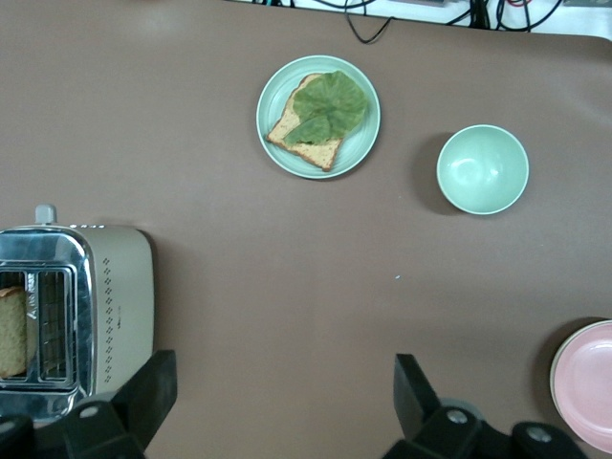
Along the approach direction, how far is the toaster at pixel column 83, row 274 past the fingertips? Roughly is fine.
about 0.30 m
Does reaching the toaster mean moving the hand left or right?
left
